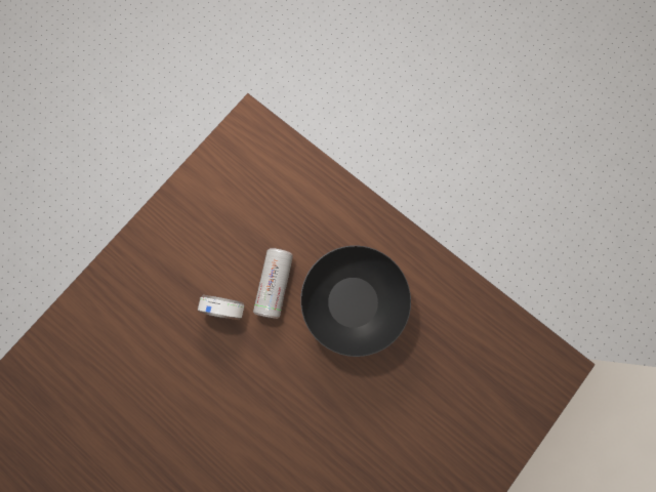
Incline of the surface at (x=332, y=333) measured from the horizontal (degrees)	45 degrees
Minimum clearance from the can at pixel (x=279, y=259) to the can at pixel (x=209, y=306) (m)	0.020 m
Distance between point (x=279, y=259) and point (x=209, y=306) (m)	0.159 m
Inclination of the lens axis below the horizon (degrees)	80 degrees
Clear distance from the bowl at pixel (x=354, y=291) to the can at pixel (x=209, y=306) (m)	0.117 m
